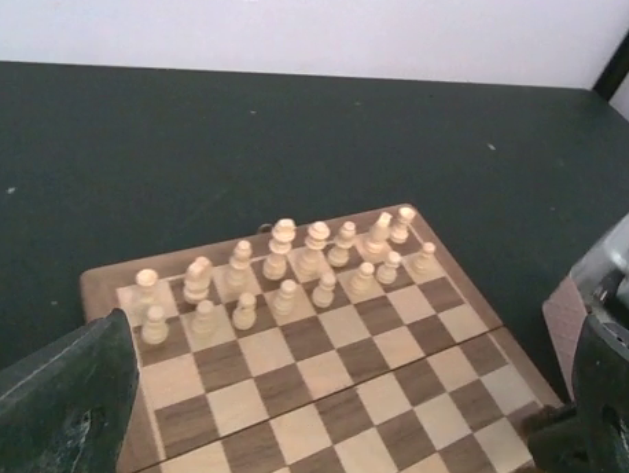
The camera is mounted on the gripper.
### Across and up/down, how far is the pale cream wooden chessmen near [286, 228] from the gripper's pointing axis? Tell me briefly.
Go 5.2 centimetres to the left and 13.4 centimetres down.

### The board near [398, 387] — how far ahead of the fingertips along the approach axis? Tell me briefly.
Roughly 19.2 centimetres.

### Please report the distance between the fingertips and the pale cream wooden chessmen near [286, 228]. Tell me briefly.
It measures 28.9 centimetres.

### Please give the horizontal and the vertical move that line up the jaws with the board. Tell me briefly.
Slide 2.7 centimetres to the right and 22.2 centimetres down.

